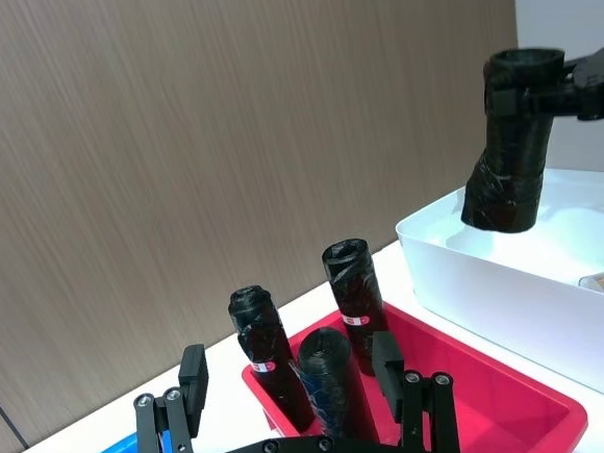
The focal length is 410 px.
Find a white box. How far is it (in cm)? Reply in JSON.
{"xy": [505, 285], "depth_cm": 38.9}
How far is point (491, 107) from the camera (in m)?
0.33
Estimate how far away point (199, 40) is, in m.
0.52
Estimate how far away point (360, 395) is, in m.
0.28
